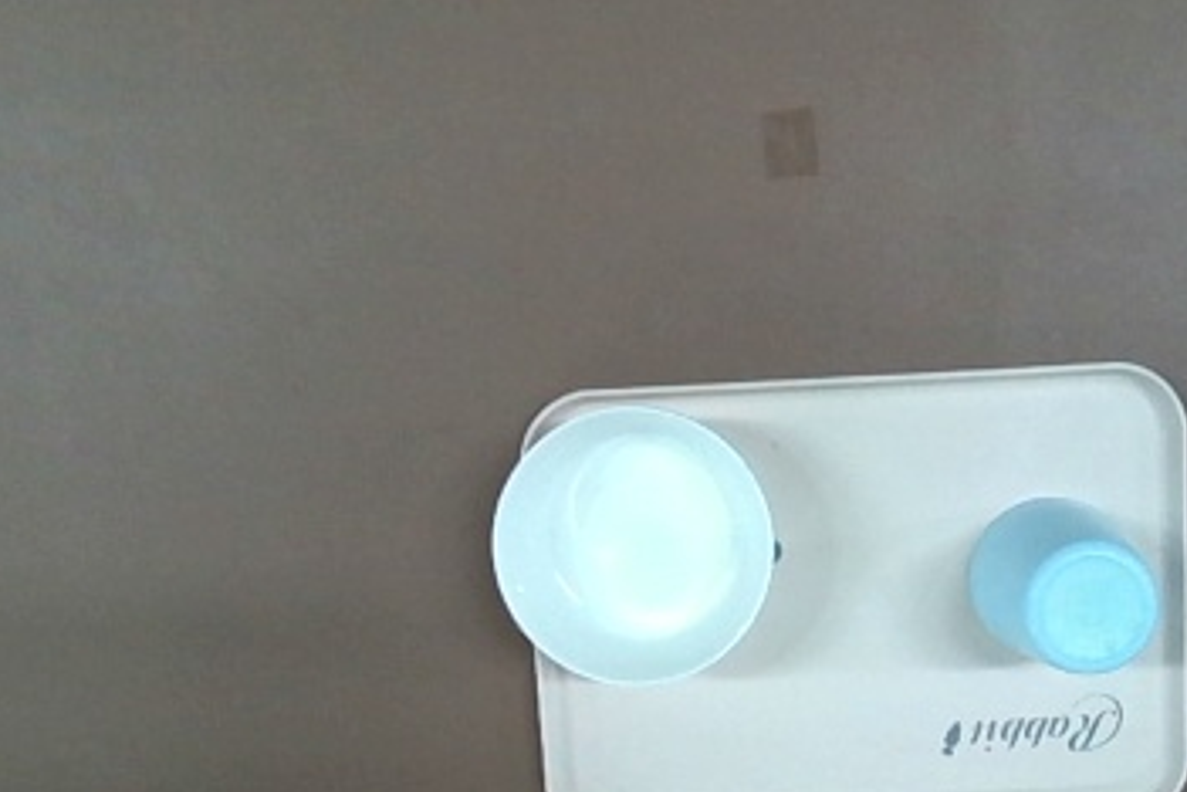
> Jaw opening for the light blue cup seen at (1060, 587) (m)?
That'd be about 0.064 metres.
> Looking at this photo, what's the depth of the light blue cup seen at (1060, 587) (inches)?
20.7 inches or so.
